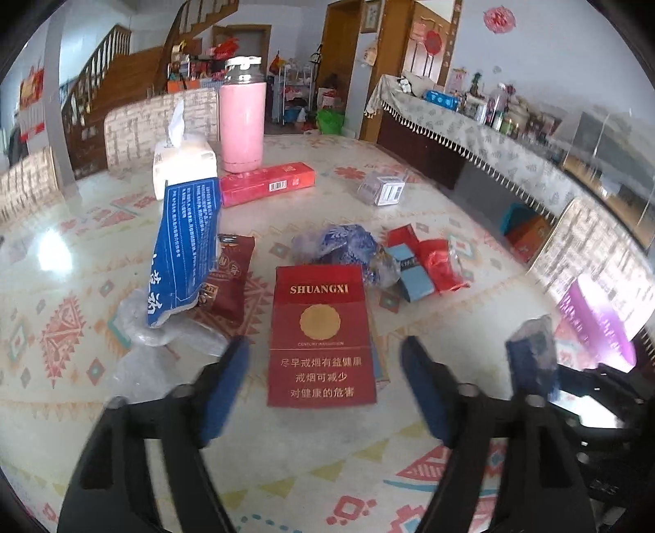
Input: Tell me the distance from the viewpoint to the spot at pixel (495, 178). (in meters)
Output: 0.872 meters
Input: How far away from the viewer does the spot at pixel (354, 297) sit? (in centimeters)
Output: 14.9 centimeters
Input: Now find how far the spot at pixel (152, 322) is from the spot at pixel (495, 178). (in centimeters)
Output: 121.8 centimeters
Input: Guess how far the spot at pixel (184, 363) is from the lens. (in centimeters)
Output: 15.0 centimeters
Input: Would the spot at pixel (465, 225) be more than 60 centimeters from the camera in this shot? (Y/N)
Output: N
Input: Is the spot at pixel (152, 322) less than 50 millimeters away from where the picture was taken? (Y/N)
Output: N
